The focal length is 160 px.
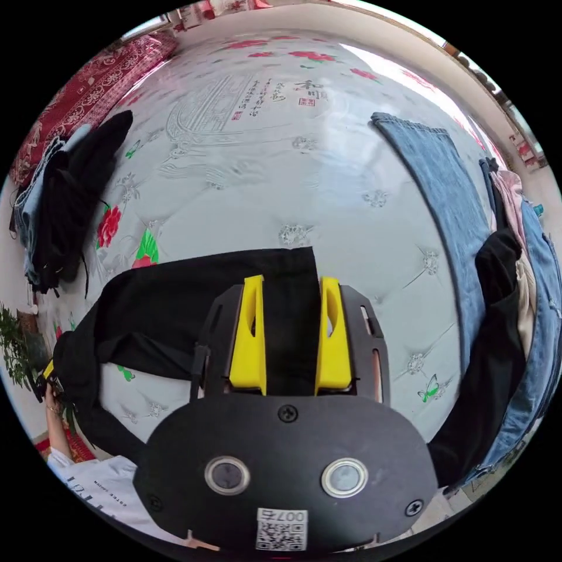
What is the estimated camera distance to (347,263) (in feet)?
0.592

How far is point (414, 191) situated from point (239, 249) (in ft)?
0.903

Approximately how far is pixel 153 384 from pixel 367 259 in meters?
0.363

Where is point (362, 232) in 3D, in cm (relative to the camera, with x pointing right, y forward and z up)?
(9.9, 18.0, 6.7)

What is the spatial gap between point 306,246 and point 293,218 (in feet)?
0.120

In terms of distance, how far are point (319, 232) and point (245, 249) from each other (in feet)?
0.289

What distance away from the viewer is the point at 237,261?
18.2cm

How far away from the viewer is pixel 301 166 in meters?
0.181

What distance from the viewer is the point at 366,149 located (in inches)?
7.02

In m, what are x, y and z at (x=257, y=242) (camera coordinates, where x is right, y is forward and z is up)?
(-0.027, 0.183, 0.051)

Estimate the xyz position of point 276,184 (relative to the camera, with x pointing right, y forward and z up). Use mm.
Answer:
(-6, 182, 129)

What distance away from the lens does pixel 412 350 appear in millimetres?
177

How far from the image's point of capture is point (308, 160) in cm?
18.1

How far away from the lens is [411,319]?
0.583 feet

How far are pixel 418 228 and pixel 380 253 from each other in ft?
0.275

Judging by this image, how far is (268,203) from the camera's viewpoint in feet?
0.598

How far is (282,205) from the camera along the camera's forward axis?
182mm

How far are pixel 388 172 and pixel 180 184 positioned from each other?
30.8cm
